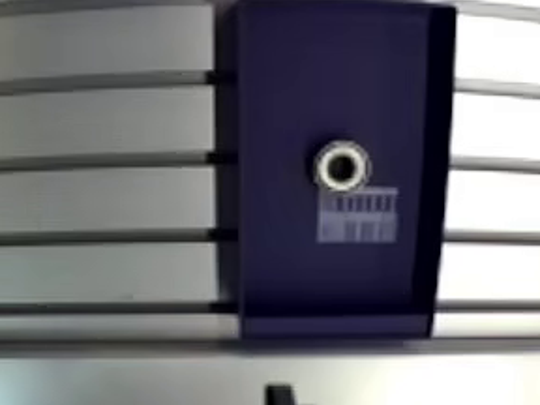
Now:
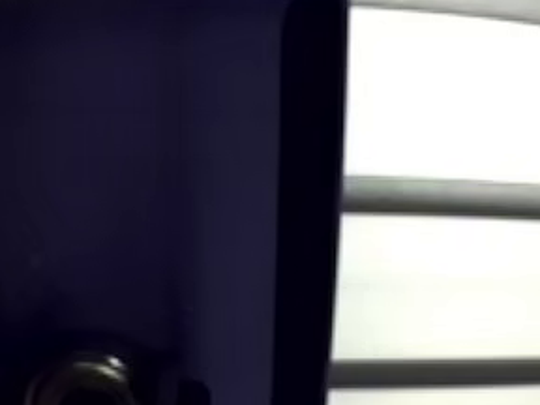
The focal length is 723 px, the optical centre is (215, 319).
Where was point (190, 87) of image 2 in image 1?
[404, 39]
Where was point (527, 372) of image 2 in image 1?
[530, 168]
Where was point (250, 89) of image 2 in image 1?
[425, 41]
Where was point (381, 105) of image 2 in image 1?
[469, 51]
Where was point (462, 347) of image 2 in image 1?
[502, 152]
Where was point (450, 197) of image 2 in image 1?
[494, 89]
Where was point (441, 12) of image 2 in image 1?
[490, 17]
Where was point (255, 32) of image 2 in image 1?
[427, 21]
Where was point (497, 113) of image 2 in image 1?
[511, 55]
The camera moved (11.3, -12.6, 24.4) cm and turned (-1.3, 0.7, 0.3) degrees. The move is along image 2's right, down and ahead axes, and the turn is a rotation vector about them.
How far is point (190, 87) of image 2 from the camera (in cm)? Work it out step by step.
In image 1: (404, 39)
Lens distortion: too large to triangulate
Estimated depth ≈ 15.1 cm
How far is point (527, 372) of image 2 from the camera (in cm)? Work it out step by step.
In image 1: (530, 168)
Lens distortion: too large to triangulate
Estimated depth ≈ 19.4 cm
